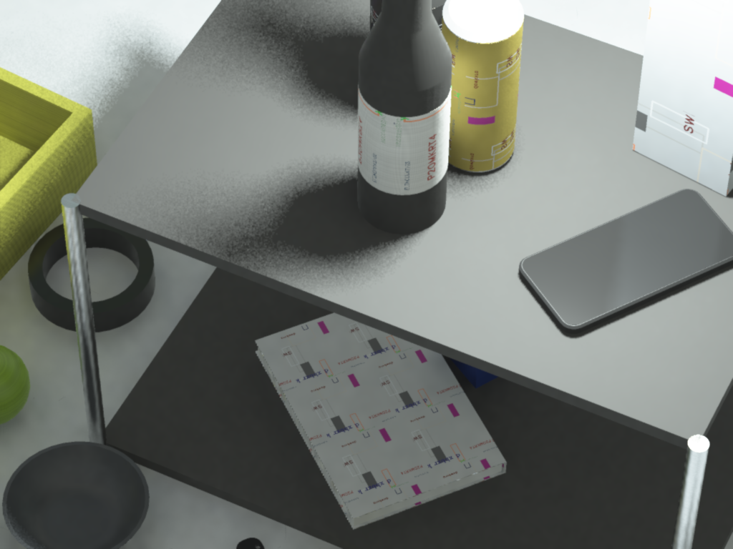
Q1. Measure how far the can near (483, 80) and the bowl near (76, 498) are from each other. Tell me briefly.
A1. roughly 0.48 m

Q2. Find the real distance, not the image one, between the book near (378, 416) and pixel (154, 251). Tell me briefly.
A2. My estimate is 0.26 m.

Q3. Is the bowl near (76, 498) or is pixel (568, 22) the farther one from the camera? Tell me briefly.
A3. It would be pixel (568, 22).

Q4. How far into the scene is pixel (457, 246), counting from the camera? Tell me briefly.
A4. Its depth is about 1.87 m.

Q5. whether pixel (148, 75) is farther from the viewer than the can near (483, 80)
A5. yes

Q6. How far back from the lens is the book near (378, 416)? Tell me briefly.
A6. It's 2.10 m away.

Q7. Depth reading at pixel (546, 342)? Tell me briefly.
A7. Roughly 1.82 m from the viewpoint.

